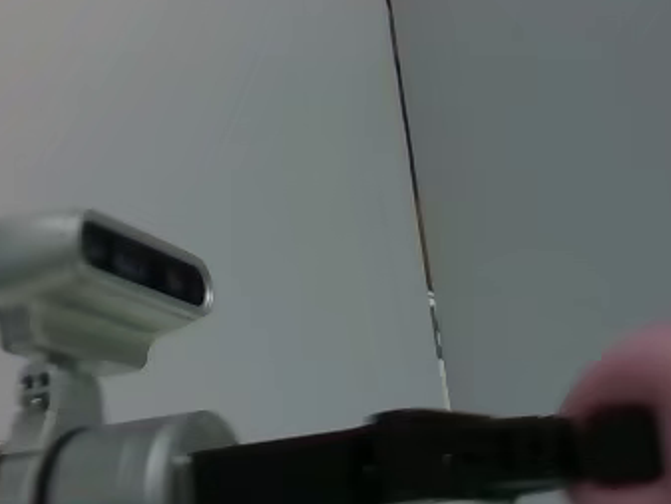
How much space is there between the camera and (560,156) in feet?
2.549

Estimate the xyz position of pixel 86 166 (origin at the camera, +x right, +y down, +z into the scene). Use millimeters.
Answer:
(-173, -60, 860)

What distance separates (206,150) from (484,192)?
0.678 feet

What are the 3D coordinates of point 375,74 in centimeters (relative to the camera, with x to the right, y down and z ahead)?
(3.2, -14.0, 95.4)

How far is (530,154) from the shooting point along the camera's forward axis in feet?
2.648

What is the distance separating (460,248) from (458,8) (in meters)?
0.176

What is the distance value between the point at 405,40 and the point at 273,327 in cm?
24.7

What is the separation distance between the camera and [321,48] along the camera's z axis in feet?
3.078

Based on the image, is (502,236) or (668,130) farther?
(502,236)

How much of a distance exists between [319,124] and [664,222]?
32.3 cm

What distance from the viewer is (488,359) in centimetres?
88.3

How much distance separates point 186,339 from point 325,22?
0.269 metres

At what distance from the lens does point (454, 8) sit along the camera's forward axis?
0.875 metres

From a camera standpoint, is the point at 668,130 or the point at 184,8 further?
the point at 184,8

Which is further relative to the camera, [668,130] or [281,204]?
[281,204]

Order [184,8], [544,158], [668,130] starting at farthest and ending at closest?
[184,8]
[544,158]
[668,130]

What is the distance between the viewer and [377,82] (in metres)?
0.953

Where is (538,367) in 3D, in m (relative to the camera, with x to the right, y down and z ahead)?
(0.140, 0.080, 0.825)

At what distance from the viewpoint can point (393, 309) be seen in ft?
3.074

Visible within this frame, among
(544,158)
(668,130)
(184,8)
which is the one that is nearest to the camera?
(668,130)

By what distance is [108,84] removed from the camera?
87.3 cm

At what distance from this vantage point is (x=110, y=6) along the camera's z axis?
880 millimetres

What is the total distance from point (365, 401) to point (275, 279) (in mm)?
117
